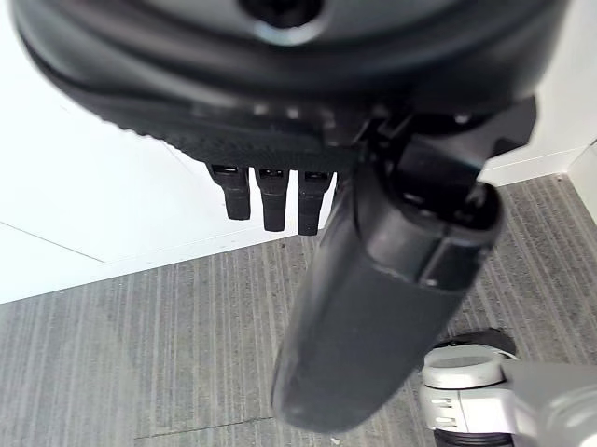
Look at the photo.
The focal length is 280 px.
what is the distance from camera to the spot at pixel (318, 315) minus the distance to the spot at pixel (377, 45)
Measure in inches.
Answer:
1.1in
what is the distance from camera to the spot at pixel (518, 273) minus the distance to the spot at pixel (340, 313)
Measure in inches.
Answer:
22.4in
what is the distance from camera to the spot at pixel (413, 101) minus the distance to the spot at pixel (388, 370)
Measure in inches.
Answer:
-1.0in
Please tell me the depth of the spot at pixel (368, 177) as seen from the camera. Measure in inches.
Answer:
2.4in
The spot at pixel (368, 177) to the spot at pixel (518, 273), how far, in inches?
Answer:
29.1in
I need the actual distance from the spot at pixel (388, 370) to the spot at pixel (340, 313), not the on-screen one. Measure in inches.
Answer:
1.0in
